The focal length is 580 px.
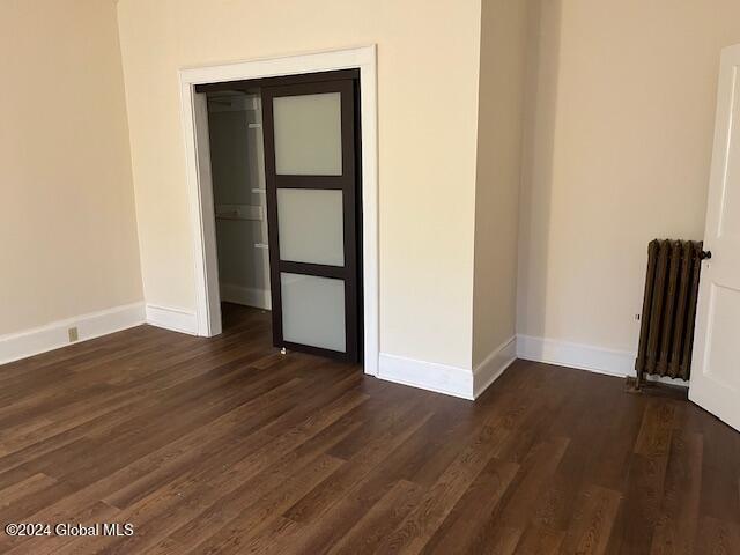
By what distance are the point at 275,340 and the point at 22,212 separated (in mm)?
2152

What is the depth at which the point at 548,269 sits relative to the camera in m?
4.17

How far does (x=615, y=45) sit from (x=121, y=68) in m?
3.91

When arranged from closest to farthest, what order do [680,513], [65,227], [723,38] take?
[680,513]
[723,38]
[65,227]

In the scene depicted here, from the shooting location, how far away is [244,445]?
123 inches

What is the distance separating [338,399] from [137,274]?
2.63 m

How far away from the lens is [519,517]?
8.16 ft

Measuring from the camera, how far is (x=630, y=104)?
371cm

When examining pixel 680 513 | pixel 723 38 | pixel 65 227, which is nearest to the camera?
pixel 680 513

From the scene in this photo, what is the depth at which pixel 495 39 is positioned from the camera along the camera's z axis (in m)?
3.48

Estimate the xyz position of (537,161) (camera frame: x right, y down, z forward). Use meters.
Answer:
(1.17, -0.82, 4.08)

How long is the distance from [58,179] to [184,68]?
4.39ft

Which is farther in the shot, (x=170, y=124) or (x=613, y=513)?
(x=170, y=124)

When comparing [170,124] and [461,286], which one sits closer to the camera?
[461,286]

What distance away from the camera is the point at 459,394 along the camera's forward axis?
3701 mm

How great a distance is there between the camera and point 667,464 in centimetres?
289

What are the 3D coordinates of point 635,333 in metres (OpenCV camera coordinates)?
(1.79, 0.38, 3.93)

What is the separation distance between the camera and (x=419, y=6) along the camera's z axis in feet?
11.3

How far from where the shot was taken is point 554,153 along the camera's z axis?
401 centimetres

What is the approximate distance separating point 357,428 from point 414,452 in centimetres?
41

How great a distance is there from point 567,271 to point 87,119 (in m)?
3.98

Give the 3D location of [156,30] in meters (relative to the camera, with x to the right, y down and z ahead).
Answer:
(-1.72, -1.99, 4.69)
